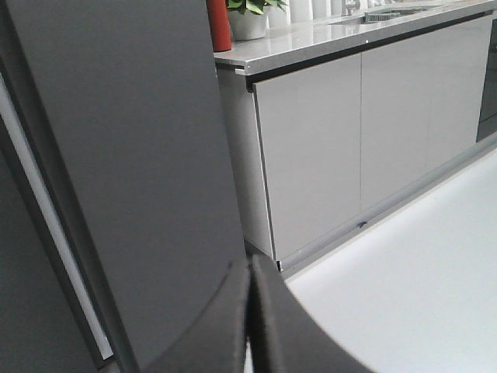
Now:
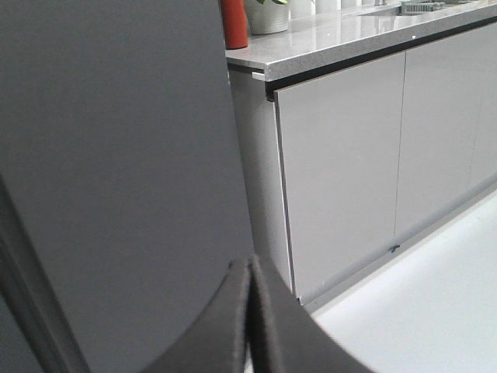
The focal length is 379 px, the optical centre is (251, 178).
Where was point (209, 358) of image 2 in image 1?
on the gripper
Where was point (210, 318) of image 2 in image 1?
on the gripper
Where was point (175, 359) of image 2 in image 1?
on the gripper
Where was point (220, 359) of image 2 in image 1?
on the gripper
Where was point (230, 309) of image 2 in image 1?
on the gripper
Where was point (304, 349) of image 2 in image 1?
on the gripper
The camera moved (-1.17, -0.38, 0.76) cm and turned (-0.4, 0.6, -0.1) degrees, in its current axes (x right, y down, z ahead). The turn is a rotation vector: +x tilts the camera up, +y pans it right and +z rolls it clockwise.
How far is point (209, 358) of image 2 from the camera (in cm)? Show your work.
Same point in image 1: it moves with the camera, so can't triangulate
Depth by eye ≈ 6.5 cm
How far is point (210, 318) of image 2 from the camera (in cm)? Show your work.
Same point in image 1: it moves with the camera, so can't triangulate
Depth by eye ≈ 7.9 cm
